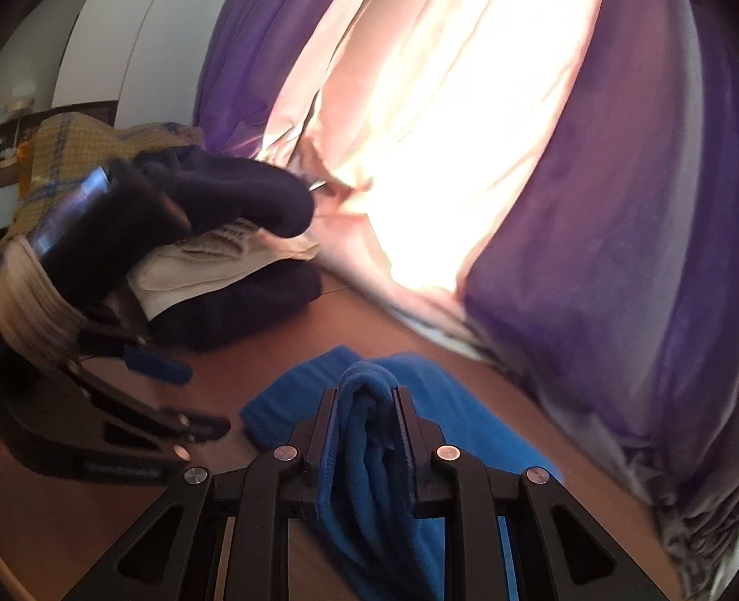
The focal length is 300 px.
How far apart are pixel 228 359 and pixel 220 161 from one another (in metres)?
0.190

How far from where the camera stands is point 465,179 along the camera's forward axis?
35.9 centimetres

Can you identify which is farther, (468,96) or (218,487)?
(468,96)

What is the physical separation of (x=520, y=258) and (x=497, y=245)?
0.126 feet

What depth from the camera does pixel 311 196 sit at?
267 millimetres

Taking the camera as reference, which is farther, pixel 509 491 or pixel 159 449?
pixel 159 449

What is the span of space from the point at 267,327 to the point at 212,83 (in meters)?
0.772

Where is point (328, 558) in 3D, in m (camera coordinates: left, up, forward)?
(0.026, -0.164, 0.136)

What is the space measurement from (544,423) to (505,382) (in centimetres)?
8.5

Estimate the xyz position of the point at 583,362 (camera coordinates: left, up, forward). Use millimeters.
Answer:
(-270, -75, 299)

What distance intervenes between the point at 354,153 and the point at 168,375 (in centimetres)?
37.9

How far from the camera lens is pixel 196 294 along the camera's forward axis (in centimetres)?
22.0

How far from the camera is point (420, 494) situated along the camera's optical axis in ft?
0.198

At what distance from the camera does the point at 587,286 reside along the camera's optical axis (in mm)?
260

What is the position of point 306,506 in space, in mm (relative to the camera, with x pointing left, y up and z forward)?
(15, -49, 57)

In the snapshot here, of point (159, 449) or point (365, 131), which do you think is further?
point (365, 131)

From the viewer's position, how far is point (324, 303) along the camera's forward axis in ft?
1.253

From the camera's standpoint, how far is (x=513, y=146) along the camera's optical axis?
12.41 inches

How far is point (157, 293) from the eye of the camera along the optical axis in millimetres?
192

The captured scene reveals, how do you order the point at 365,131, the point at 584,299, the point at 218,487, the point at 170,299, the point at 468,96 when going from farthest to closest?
the point at 365,131 > the point at 468,96 > the point at 584,299 > the point at 170,299 > the point at 218,487

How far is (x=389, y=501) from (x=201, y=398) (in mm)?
174

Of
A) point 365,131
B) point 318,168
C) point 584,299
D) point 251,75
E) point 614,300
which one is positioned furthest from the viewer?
point 251,75

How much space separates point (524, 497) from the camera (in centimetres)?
5.4
